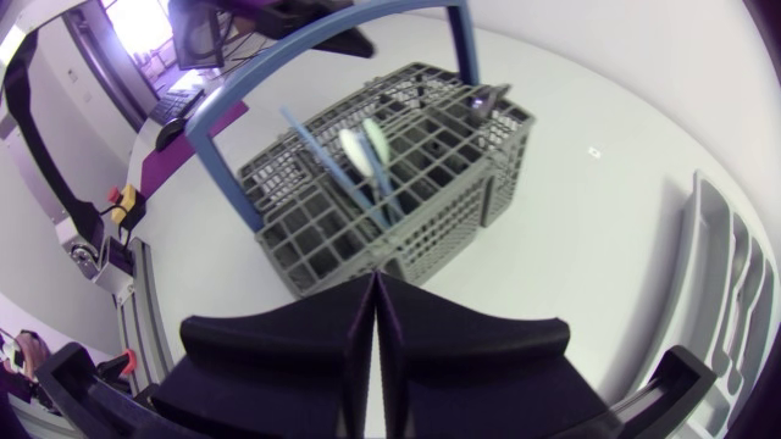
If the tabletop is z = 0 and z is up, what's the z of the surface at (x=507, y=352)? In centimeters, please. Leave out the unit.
20.9
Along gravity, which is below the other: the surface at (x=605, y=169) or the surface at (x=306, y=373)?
surface at (x=605, y=169)
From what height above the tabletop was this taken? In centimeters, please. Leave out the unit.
25.6
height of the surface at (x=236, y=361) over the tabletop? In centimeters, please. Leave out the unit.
21.7
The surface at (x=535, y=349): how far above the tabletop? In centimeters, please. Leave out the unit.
20.8
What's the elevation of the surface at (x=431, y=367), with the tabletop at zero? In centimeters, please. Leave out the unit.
21.0
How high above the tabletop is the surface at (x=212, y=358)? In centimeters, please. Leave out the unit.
21.7
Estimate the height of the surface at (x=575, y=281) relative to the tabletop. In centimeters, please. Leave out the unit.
0.0
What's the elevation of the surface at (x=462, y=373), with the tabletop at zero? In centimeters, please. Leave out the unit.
20.7
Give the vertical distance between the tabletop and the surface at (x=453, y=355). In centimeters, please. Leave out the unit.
21.2
